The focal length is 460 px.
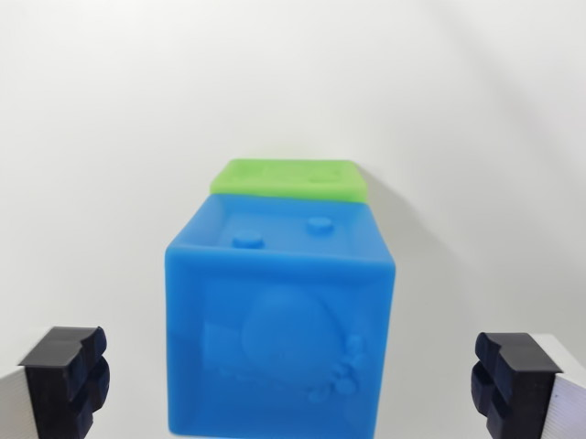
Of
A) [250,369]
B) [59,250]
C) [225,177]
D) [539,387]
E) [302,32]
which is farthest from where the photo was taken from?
[59,250]

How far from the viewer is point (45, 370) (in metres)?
0.095

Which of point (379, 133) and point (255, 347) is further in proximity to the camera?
point (379, 133)

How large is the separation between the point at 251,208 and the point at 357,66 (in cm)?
8.7

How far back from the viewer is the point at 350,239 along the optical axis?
0.122 meters

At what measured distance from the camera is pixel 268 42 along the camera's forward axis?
0.189 meters

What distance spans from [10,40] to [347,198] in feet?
0.500

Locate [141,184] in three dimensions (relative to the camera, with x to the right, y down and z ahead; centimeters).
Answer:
(-7.0, -1.6, 20.6)

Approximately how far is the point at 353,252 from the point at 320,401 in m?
0.039

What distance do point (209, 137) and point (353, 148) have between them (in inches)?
2.47

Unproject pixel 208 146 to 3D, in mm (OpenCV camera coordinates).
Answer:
(-40, -32, 201)

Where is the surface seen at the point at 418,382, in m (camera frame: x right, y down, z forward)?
(0.060, 0.081, 0.234)

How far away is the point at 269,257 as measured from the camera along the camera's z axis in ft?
0.356

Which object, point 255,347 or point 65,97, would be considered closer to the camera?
point 255,347

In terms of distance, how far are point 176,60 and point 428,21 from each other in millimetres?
104

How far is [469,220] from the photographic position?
211 millimetres

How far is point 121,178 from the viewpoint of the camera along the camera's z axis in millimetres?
205

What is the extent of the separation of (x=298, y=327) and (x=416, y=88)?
0.413ft

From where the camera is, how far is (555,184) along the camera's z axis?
206mm

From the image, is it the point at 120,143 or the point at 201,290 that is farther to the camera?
the point at 120,143

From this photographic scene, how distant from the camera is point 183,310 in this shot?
0.111 metres

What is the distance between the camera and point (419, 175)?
0.205m

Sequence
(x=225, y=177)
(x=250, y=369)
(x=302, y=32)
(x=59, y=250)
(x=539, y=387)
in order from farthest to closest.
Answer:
(x=59, y=250), (x=302, y=32), (x=225, y=177), (x=250, y=369), (x=539, y=387)
